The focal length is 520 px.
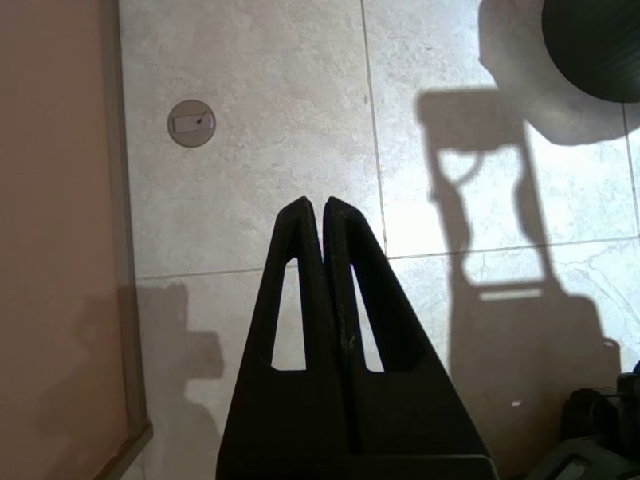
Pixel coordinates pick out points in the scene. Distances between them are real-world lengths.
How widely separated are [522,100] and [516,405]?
365mm

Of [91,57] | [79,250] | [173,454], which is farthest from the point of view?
[173,454]

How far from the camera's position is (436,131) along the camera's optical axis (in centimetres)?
64.4

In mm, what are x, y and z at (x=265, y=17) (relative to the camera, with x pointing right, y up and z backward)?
(-71, 276, -635)

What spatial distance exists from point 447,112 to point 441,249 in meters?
0.17

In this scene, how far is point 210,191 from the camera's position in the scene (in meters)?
0.62

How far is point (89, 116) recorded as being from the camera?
50.1 centimetres

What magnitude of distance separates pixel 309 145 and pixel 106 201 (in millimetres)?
247

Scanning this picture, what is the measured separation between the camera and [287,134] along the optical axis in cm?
62.9

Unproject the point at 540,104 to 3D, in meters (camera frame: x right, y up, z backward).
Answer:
(0.265, 0.165, -0.655)

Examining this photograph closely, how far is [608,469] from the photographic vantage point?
406 mm

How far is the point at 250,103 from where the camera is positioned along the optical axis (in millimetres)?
627

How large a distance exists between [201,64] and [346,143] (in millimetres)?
203

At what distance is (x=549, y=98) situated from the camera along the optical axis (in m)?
0.66

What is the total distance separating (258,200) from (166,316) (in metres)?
0.18

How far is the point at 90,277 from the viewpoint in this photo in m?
0.48

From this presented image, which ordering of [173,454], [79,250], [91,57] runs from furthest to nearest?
[173,454]
[91,57]
[79,250]

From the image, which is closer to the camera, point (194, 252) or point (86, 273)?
point (86, 273)

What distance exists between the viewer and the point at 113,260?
541 millimetres

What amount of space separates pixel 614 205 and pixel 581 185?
4.5 centimetres

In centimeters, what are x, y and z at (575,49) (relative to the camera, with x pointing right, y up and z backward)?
(28.9, 21.8, -61.9)

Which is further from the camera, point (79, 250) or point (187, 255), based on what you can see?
point (187, 255)

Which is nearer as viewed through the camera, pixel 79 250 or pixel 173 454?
pixel 79 250
